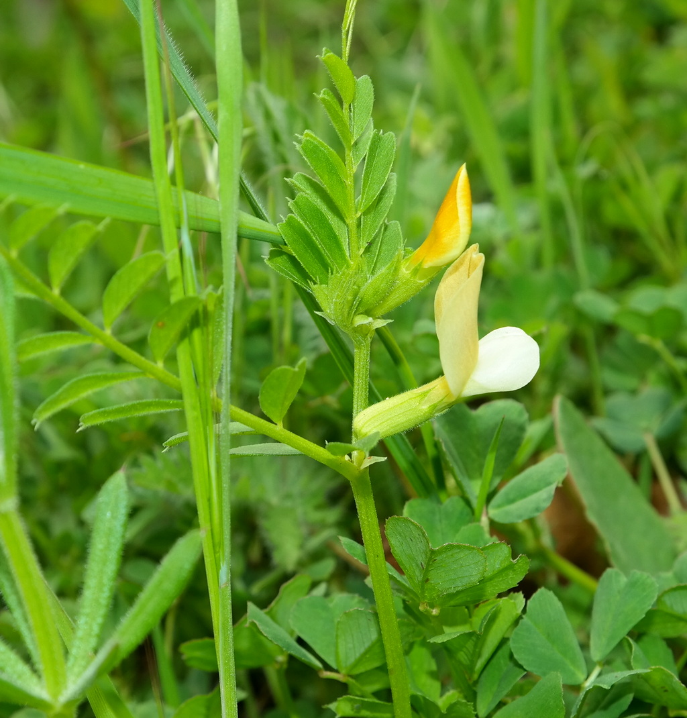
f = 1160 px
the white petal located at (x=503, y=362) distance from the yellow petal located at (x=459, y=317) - 1.1cm
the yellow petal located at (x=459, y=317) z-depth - 15.3cm
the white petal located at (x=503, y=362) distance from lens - 15.9cm
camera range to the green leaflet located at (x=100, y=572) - 15.0cm
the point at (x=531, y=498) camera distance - 18.5cm
